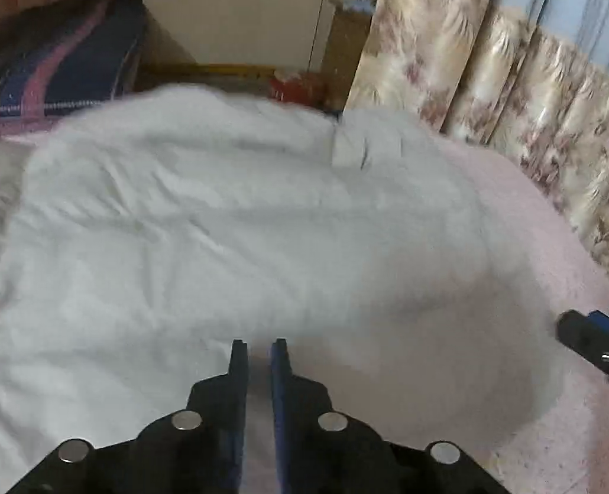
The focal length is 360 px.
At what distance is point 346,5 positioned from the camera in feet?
4.92

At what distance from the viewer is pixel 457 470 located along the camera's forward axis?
58 mm

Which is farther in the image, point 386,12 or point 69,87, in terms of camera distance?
point 69,87

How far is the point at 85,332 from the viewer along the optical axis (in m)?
0.14

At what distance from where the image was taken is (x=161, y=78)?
206.3 cm

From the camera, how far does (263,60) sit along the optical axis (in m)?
2.27

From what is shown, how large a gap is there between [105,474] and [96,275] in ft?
0.39

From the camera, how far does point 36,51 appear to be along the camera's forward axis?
95.9cm

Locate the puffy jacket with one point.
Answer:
(198, 238)

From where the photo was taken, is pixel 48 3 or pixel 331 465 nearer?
pixel 331 465

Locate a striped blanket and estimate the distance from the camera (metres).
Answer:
[50,55], 0.934 metres

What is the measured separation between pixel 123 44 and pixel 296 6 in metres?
1.37

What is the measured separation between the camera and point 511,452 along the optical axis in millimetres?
167

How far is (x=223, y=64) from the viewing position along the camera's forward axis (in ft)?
7.22

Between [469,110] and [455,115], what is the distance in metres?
0.03

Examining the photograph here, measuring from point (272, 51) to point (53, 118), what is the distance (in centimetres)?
174.7

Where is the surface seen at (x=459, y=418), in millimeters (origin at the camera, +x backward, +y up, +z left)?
(-166, -88, -85)

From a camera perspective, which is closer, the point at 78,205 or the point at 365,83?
the point at 78,205

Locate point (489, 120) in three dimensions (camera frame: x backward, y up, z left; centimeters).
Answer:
(-50.3, 19.9, -29.7)
